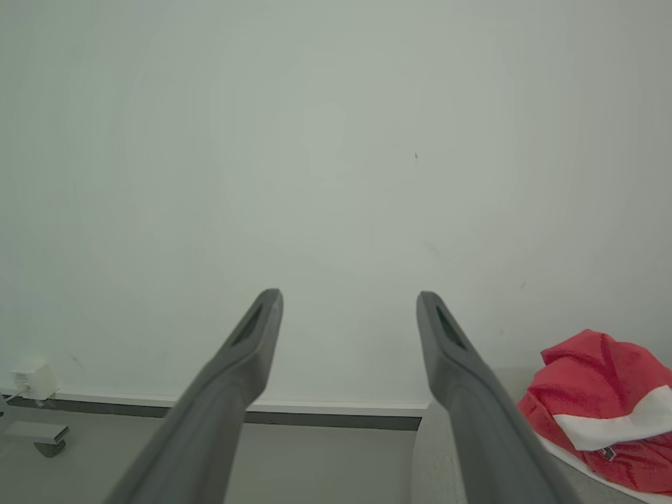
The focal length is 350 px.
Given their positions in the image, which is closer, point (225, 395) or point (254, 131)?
point (225, 395)

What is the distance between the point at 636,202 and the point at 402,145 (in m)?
0.385

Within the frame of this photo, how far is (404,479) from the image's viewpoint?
0.629 metres

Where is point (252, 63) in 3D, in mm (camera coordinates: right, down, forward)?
(-133, -299, 569)

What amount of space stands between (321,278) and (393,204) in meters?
0.198

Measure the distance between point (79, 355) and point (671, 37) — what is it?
132.5 cm

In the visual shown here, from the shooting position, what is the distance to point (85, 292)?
797 millimetres

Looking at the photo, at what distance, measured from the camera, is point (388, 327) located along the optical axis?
0.672 m

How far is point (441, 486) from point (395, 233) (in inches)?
15.73

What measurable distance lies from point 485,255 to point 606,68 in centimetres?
31.6

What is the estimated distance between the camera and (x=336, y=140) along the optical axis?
58.1 cm

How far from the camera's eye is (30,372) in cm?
87.1

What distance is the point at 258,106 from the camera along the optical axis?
589 millimetres

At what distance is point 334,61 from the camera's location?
0.545 m

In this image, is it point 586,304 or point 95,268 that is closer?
point 586,304

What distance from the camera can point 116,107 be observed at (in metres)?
0.640

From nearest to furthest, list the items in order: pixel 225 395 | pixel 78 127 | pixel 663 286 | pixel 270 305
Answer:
pixel 225 395
pixel 270 305
pixel 663 286
pixel 78 127

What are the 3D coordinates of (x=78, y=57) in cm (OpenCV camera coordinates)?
(-44.9, -33.9, 62.3)

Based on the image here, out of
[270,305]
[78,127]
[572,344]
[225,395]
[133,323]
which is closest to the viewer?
[225,395]

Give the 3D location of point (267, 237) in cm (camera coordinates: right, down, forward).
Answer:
(-13.2, -2.6, 66.2)

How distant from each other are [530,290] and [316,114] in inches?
18.94

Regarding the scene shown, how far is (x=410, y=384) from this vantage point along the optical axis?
2.321 ft

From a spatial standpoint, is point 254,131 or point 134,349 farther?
point 134,349
